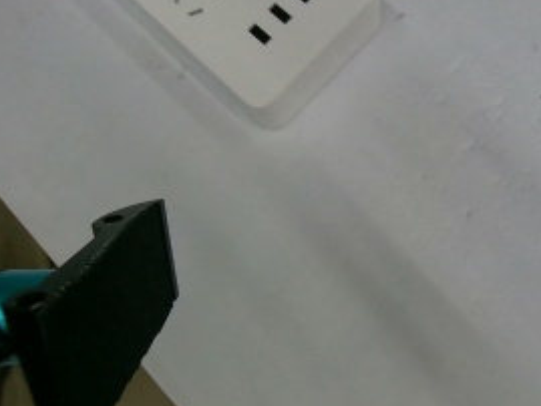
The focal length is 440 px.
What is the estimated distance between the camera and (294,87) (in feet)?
0.69

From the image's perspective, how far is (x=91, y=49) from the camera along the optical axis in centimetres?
27.0

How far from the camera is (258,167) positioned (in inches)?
9.10

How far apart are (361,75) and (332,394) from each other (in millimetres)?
161

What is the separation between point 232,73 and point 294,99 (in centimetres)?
3.2

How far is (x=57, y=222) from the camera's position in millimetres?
255

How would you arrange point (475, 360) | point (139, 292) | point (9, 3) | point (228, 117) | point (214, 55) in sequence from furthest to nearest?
point (9, 3) > point (228, 117) > point (214, 55) > point (475, 360) > point (139, 292)

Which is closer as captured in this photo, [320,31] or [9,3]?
[320,31]

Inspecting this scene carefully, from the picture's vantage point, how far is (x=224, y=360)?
0.716 ft

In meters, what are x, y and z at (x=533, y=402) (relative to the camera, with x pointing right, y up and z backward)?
(0.118, -0.090, -0.179)

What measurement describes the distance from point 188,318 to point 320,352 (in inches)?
2.73

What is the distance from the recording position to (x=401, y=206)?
209 millimetres

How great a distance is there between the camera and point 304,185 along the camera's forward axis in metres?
0.22

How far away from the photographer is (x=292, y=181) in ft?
0.74

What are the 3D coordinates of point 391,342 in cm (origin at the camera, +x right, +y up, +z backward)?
(5.7, -6.6, -19.9)

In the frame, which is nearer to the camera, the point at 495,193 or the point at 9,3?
the point at 495,193

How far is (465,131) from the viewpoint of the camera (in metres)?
0.21

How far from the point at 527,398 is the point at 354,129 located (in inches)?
5.95

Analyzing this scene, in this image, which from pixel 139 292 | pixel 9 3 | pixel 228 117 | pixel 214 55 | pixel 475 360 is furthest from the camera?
pixel 9 3

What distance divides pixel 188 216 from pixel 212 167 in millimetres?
28

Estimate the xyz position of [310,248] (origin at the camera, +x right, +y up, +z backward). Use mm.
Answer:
(21, -23, -217)

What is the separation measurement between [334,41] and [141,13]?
0.408ft
